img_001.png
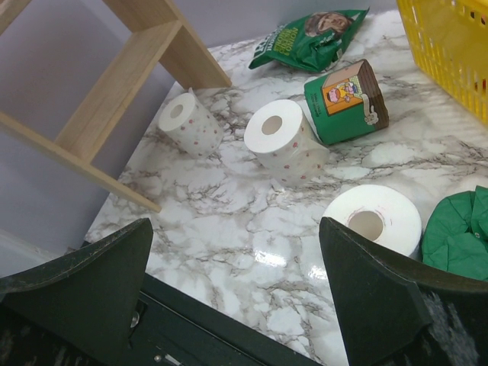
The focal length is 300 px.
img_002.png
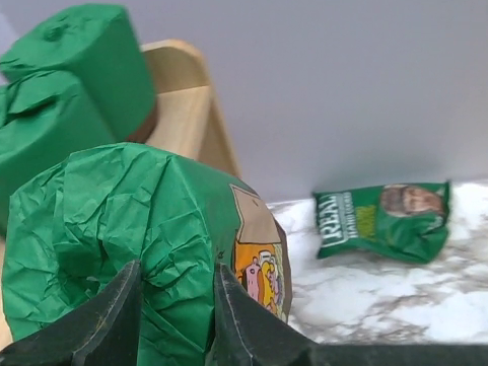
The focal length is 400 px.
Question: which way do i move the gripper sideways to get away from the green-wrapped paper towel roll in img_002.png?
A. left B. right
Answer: B.

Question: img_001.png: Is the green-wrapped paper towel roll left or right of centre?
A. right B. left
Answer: A.

